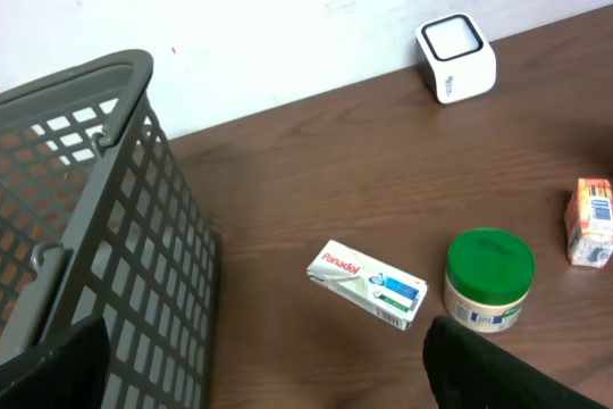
how much further forward from the jaw tips to the white Panadol box at (374, 284)

It's 24.0 cm.

Are the jaws nearer the small orange box at (590, 222) or the green-lidded jar?

Closest is the green-lidded jar.

To get my fingers lined up with the white Panadol box at (374, 284), which way and how far do I move sideways?

Best guess: 11.2 cm right.

